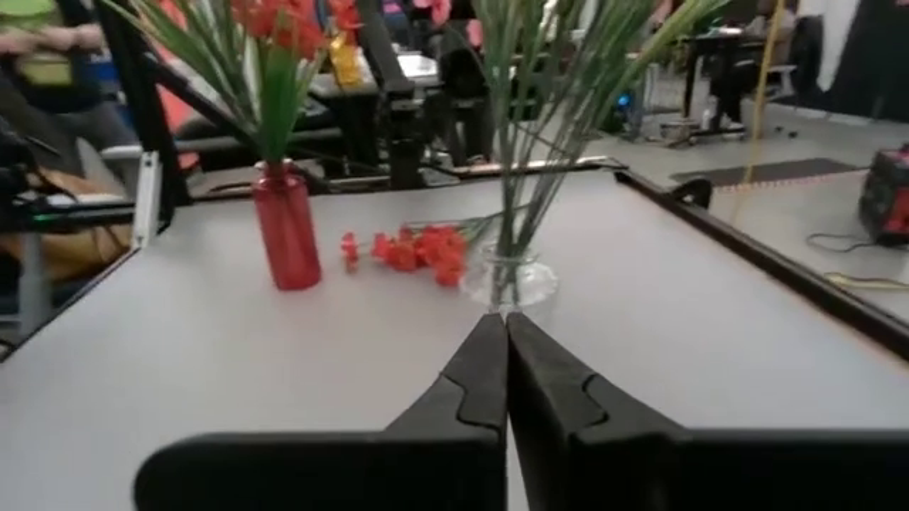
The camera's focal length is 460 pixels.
Q1. Does the width of the red vase exceed 10cm? Answer in JSON.
A1. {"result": false}

Q2. What's the camera depth reading for the red vase? Answer in cm. Answer in JSON.
A2. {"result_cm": 46.7}

Q3. longest dimension the red vase
Answer in cm. Answer in JSON.
A3. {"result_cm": 12.9}

